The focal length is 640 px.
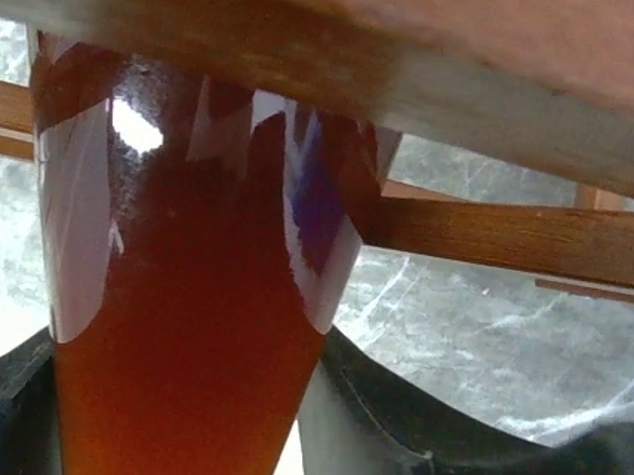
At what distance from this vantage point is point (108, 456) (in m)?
0.097

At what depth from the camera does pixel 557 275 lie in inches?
3.31

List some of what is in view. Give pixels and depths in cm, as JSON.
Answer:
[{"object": "single wine bottle", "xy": [187, 373], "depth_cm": 9.0}]

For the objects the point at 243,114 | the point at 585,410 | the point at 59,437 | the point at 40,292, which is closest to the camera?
the point at 243,114

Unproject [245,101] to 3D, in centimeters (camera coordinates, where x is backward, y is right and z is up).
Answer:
(-7.5, -0.9, 1.6)

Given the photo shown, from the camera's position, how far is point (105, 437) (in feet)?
0.313

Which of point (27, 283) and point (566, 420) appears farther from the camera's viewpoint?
point (27, 283)

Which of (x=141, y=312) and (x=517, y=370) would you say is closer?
(x=141, y=312)

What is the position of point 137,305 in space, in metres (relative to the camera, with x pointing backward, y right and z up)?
(-0.085, -0.025, -0.009)

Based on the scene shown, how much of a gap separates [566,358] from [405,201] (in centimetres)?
13.9

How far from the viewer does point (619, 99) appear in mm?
40

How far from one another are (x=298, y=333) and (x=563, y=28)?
0.066 m

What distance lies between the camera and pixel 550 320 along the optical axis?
0.727 ft

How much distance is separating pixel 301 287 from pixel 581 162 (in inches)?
1.78

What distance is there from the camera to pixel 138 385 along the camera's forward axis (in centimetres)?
9.1

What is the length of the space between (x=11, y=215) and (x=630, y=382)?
0.798ft

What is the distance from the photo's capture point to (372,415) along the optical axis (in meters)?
0.082

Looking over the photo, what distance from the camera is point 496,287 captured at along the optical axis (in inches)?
8.89
